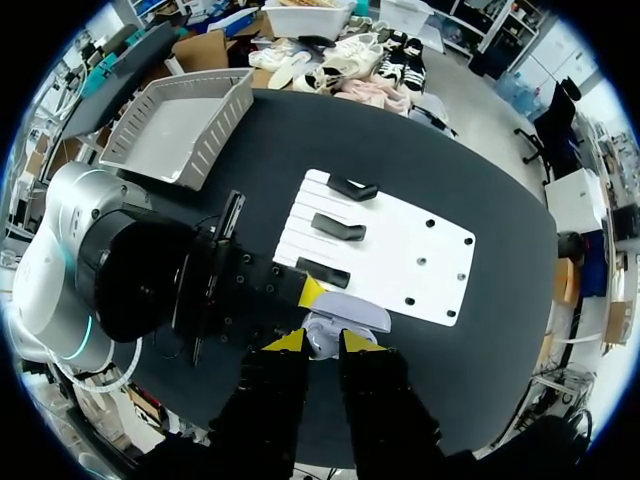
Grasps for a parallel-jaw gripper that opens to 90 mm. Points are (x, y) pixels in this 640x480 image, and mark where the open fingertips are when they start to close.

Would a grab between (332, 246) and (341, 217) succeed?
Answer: Yes

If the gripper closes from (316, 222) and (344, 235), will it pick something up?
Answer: No

